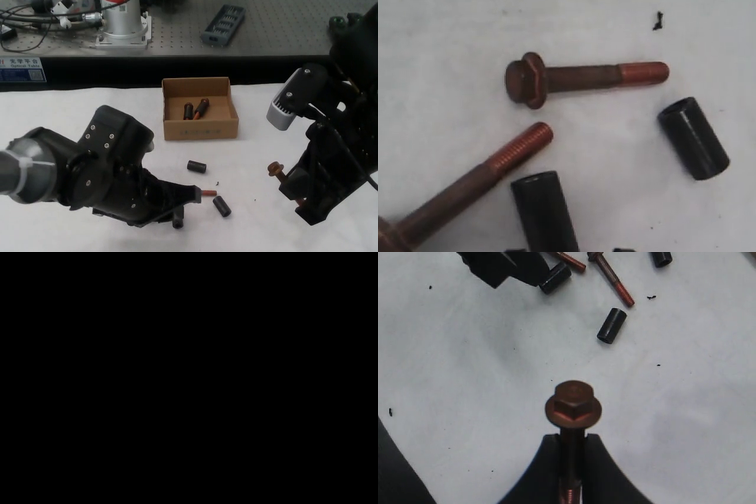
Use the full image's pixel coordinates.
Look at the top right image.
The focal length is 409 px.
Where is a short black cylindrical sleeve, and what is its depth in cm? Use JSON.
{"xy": [545, 221], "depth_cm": 14.2}
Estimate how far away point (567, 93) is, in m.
0.16
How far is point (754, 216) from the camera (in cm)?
20.3
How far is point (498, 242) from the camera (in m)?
0.15
